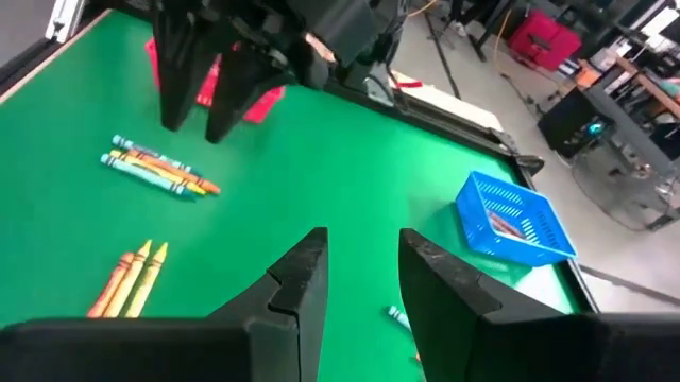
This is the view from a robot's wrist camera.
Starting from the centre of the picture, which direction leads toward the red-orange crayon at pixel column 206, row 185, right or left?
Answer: Left
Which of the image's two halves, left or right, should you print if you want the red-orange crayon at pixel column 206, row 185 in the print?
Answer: Left
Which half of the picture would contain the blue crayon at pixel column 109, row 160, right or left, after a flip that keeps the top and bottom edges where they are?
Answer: Right
